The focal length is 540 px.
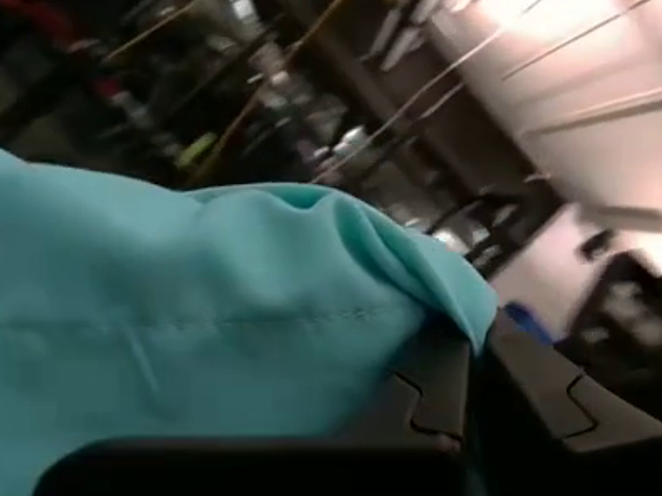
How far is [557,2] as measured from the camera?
3000mm

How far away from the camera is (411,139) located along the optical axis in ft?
14.913

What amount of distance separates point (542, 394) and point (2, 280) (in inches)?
4.11

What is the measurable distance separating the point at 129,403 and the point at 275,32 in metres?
4.612

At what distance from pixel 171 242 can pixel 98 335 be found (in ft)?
0.073

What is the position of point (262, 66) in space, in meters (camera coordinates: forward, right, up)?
(4.346, -0.523, 1.428)

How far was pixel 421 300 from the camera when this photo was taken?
100 mm

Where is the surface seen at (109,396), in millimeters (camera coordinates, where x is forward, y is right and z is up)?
(108, -41, -28)

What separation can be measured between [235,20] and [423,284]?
4647 mm

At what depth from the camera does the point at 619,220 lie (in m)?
4.147

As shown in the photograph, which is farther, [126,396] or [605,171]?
[605,171]

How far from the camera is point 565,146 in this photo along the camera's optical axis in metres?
4.086

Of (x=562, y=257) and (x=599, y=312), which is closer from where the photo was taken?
(x=599, y=312)

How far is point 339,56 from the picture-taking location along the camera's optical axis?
4.411 m

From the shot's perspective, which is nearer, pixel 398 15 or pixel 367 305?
pixel 367 305

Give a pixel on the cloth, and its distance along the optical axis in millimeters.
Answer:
(121, 347), 109 millimeters

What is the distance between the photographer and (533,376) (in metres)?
0.070

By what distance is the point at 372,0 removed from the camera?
14.475ft
